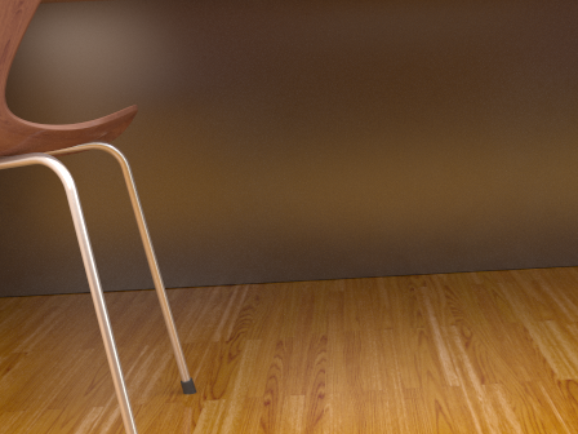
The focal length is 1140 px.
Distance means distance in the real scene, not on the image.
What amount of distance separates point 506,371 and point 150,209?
3.06ft

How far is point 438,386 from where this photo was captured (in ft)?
5.01

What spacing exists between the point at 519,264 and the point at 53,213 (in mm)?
920

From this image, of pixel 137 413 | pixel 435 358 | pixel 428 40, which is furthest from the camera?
pixel 428 40

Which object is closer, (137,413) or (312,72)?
(137,413)

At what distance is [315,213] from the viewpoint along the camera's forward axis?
7.41 feet

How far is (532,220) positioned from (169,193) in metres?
0.71

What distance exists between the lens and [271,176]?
2.25 metres

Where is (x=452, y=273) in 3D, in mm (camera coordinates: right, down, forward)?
(325, 112, 2263)

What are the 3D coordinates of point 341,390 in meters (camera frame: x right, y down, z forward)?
(0.07, 0.23, 1.54)

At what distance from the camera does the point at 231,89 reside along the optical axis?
2.23m

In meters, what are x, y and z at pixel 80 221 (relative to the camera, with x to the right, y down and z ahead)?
(-0.21, 0.01, 1.21)

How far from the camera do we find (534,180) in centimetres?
223

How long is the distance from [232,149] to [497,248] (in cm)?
56

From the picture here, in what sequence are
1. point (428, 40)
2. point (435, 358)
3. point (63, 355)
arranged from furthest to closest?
point (428, 40) → point (63, 355) → point (435, 358)

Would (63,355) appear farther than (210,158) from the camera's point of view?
No

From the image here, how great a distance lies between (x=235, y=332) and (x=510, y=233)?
65 centimetres

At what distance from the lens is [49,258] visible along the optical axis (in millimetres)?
2294

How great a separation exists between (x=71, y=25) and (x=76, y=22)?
1 cm

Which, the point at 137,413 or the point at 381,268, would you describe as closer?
the point at 137,413

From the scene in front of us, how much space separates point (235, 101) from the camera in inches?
87.8

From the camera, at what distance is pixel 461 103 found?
2.21 meters

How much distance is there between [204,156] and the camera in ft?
7.39
